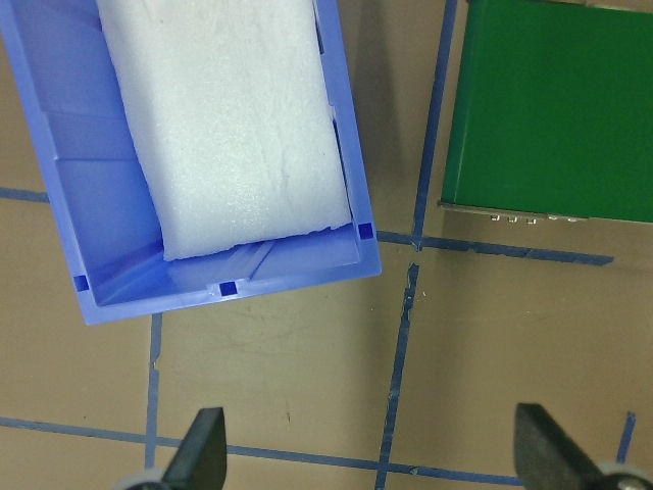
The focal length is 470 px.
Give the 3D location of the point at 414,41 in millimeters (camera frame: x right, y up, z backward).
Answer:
(74, 177, -408)

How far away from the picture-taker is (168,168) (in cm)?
39.6

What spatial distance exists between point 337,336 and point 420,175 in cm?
17.3

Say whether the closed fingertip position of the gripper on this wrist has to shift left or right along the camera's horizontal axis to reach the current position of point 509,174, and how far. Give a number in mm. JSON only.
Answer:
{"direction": "right", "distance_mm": 124}

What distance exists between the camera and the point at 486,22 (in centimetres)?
34.1

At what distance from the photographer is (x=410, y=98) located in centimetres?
41.7

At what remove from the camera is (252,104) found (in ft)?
1.288

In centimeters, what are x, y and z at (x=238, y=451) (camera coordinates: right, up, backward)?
(-9.4, -21.1, -48.8)

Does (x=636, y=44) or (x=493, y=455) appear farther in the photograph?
(x=493, y=455)

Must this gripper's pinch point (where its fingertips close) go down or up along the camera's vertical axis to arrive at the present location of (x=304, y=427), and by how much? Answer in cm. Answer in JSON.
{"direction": "down", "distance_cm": 12.6}

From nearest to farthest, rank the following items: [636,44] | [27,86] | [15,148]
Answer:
[27,86], [636,44], [15,148]

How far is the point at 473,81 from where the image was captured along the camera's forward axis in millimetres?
349

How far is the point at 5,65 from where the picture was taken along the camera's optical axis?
0.420 m

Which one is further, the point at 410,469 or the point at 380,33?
the point at 410,469

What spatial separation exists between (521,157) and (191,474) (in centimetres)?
32.6

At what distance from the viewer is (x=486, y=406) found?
473mm

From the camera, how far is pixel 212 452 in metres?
0.131

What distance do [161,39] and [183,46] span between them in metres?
0.018

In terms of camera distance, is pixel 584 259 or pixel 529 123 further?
pixel 584 259

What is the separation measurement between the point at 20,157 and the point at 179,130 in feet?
0.538

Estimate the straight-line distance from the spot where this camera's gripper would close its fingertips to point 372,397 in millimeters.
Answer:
328

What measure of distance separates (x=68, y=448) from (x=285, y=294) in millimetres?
285

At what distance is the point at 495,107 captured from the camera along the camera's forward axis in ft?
1.153

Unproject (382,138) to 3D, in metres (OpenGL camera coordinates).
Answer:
(0.047, 0.097, -0.424)

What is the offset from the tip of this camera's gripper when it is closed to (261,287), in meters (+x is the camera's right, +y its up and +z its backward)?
(-0.057, 0.031, -0.152)

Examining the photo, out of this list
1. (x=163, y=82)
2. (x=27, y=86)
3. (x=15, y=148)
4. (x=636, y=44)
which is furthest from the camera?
(x=15, y=148)
